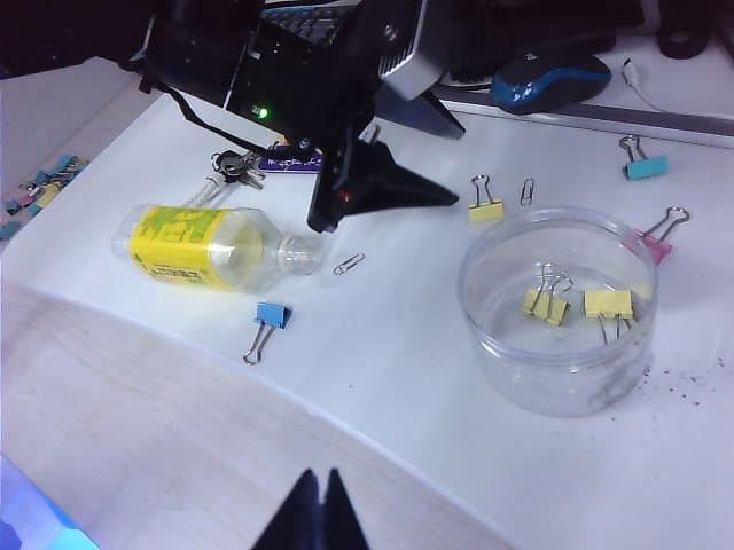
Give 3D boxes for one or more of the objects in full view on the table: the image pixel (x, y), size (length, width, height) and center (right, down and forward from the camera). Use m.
1. clear plastic container: [568, 369]; [0.097, 0.096, 0.065]; [0.106, 0.021, 0.294] m
2. paper clip: [541, 303]; [0.034, 0.026, 0.016]; [0.116, 0.013, 0.329] m

